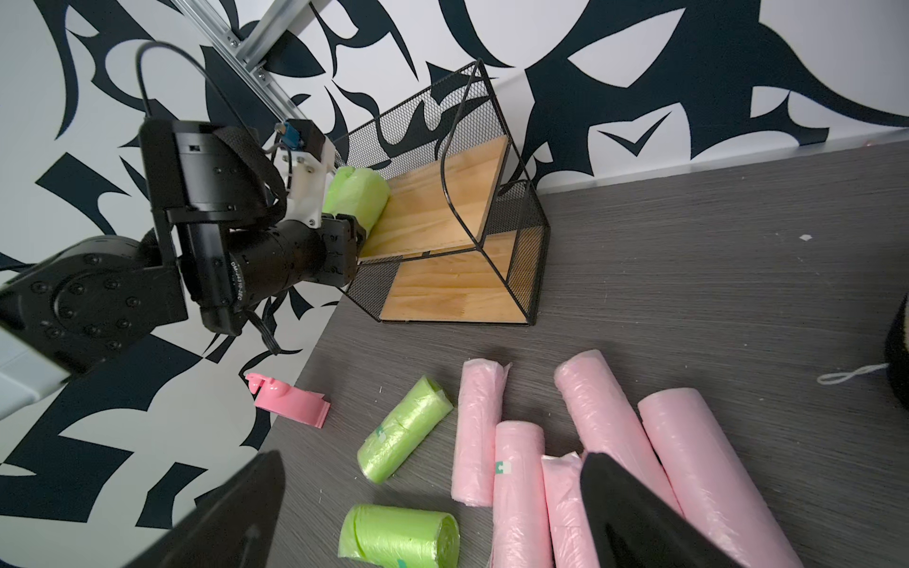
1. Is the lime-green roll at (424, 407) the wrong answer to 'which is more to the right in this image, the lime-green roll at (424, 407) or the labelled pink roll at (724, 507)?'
Yes
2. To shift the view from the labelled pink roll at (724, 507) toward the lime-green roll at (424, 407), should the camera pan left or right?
Left
